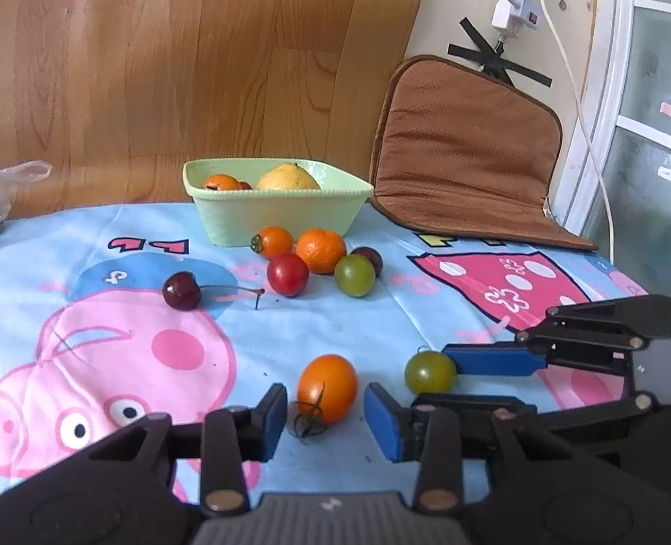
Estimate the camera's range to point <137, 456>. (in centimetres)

I'd say 6.9 centimetres.

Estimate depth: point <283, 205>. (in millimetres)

293 millimetres or so.

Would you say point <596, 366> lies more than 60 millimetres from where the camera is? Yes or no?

Yes

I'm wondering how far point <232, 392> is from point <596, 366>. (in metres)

I get 0.184 metres.

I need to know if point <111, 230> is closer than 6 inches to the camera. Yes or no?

No

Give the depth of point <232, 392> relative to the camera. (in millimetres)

The camera is 166 millimetres from point <232, 392>.

